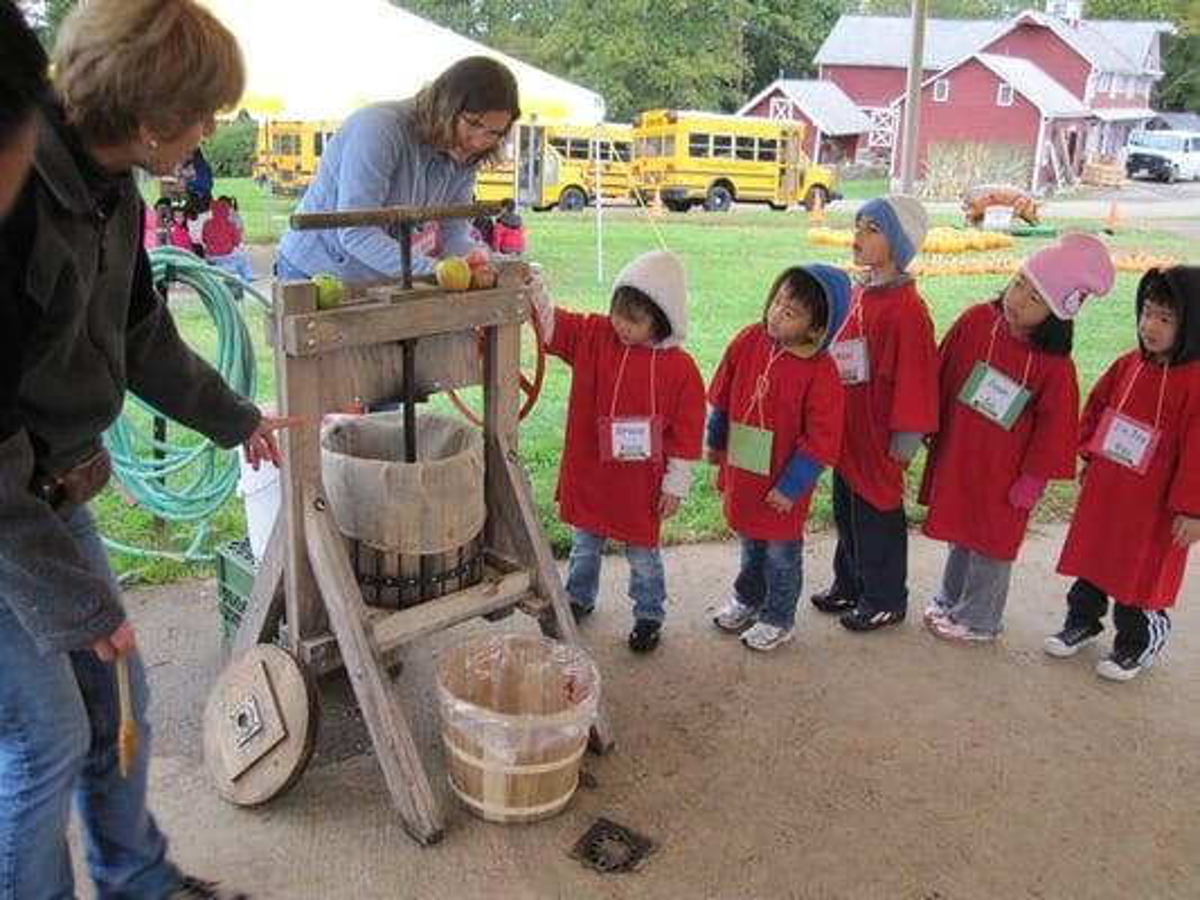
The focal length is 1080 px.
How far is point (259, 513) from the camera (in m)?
3.172
